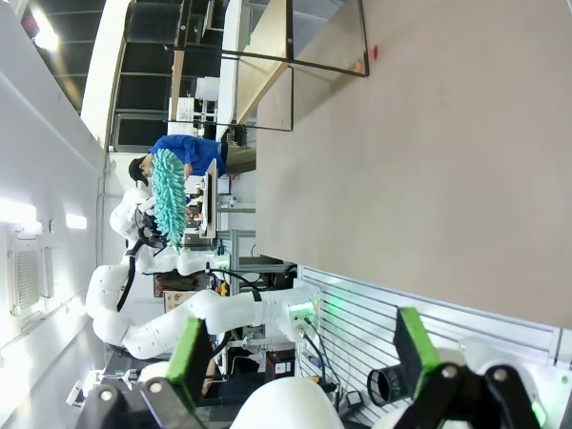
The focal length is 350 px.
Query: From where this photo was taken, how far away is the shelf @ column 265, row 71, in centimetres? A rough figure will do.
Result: approx. 66 cm
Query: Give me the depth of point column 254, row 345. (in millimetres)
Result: approx. 2508 mm
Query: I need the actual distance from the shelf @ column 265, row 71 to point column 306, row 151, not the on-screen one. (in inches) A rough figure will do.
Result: approx. 10 in
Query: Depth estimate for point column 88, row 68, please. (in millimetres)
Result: approx. 4818 mm
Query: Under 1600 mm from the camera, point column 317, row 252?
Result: yes
